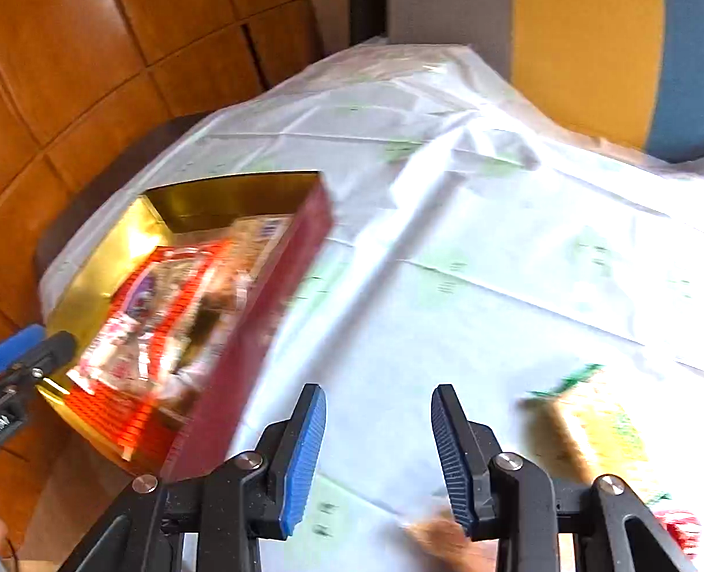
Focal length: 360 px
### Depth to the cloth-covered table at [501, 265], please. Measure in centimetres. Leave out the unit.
25.8

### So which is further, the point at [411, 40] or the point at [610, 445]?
point at [411, 40]

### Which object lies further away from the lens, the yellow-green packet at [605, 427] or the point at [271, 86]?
point at [271, 86]

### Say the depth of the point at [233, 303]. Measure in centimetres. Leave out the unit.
23.2

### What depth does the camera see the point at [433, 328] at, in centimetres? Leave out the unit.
23.8

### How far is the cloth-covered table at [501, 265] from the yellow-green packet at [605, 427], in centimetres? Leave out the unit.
14.6

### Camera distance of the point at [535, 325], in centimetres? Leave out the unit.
22.3

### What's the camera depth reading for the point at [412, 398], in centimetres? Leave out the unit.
21.0

